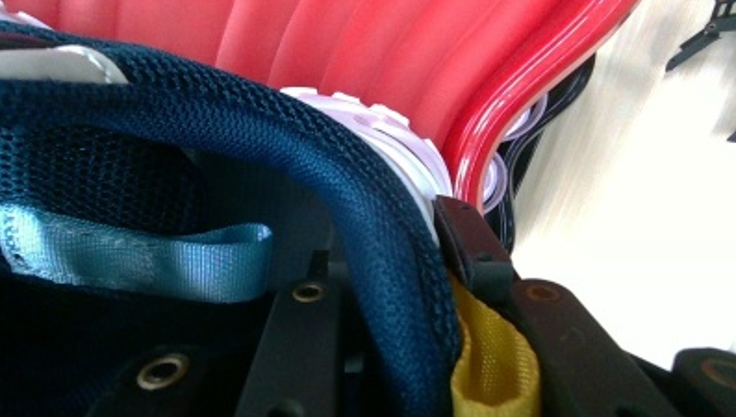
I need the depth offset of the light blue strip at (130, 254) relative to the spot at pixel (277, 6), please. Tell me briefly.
Approximately -5.8 centimetres.

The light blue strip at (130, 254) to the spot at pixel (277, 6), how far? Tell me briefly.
That's roughly 10.4 centimetres.

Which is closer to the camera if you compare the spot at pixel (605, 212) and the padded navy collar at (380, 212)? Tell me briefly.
the padded navy collar at (380, 212)

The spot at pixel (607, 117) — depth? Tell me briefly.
Roughly 40.9 centimetres.

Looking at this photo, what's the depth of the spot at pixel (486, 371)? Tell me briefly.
6.4 centimetres from the camera.

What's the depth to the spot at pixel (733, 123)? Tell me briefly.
The camera is 37.3 centimetres from the spot at pixel (733, 123).

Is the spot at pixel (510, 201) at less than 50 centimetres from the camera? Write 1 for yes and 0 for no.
1

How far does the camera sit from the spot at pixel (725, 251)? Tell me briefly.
I'd estimate 38.6 centimetres.

